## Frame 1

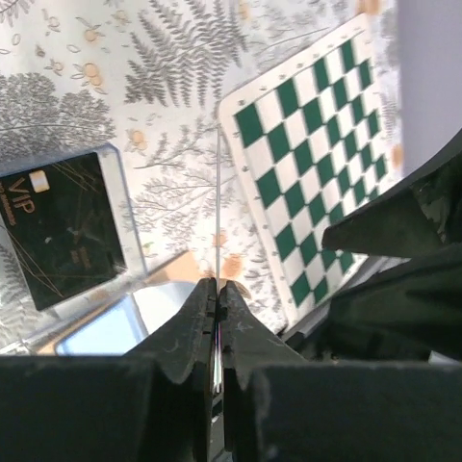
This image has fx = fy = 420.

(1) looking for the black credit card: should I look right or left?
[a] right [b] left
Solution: b
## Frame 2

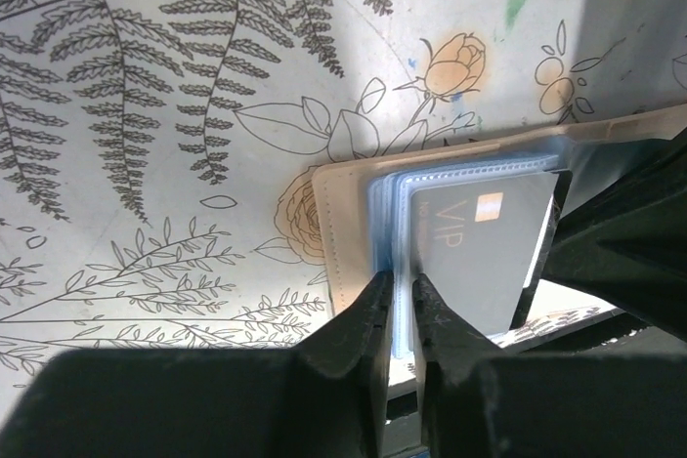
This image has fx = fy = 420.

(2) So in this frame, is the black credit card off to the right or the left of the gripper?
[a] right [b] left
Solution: a
